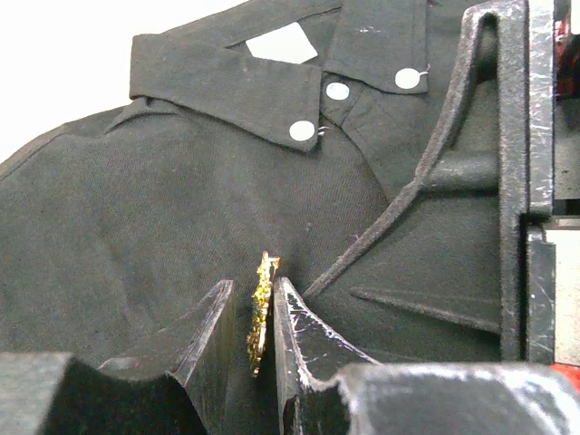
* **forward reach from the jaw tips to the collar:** 9.7 cm
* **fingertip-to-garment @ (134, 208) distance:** 6.2 cm
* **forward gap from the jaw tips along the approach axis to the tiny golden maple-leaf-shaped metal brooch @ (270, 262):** 0.9 cm
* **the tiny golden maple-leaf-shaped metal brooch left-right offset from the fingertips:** Right: 0.6 cm
